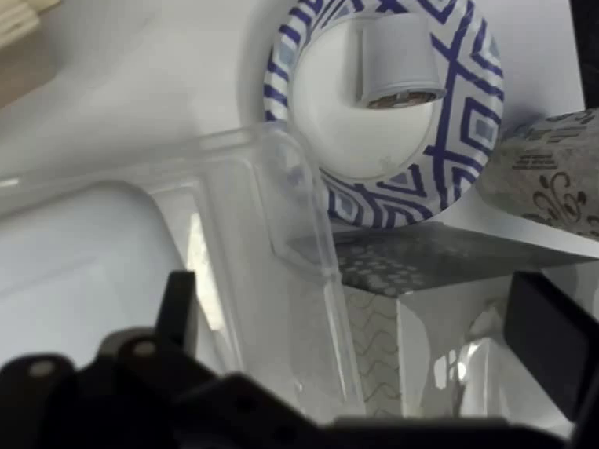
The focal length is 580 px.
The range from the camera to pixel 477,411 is 10 inches.
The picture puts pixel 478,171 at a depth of 14 inches.
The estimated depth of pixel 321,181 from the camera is 13 inches.
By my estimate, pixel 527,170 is 14 inches from the camera.
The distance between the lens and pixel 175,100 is 13 inches.
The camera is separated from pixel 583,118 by 13 inches.
